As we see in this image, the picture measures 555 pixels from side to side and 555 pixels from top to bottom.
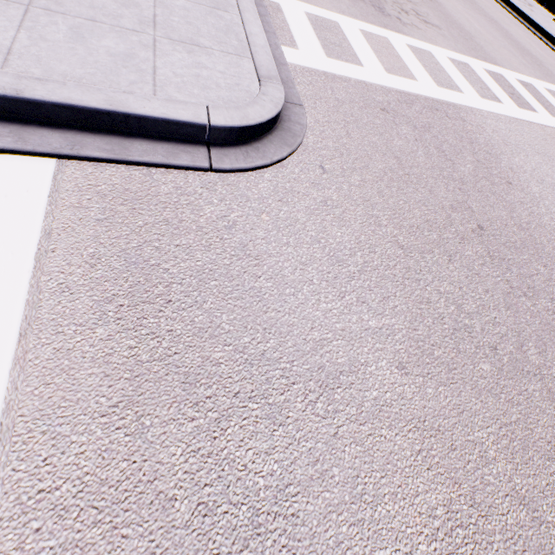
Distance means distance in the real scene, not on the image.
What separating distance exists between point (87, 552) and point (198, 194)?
264 centimetres

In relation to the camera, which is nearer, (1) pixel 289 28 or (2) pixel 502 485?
(2) pixel 502 485

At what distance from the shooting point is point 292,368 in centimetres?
222

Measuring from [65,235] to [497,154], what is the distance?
7014 millimetres

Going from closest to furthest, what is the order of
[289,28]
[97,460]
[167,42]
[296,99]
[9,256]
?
[97,460] → [9,256] → [167,42] → [296,99] → [289,28]

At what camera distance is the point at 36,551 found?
1.40m

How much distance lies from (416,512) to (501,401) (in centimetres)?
141

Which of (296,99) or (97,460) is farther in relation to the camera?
(296,99)

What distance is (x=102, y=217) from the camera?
2373 mm

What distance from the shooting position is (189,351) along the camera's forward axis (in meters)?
2.06

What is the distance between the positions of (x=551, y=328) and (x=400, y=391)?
2492mm

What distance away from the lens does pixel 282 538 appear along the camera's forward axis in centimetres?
170

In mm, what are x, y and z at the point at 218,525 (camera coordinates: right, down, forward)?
(-353, 1470, 1647)

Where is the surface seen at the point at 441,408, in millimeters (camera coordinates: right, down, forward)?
(1441, 1152, 2434)

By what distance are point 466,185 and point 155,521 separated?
551 cm

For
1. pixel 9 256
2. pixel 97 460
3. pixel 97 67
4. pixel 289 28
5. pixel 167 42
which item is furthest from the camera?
pixel 289 28

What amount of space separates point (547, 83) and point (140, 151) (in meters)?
13.4

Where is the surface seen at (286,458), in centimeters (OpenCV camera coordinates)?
(6, 125, 191)

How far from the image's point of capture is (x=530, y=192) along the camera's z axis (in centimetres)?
499

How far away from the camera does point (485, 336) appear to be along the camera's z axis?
2990mm

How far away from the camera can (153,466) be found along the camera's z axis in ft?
5.55

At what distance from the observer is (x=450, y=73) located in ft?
22.6

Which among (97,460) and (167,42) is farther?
(167,42)
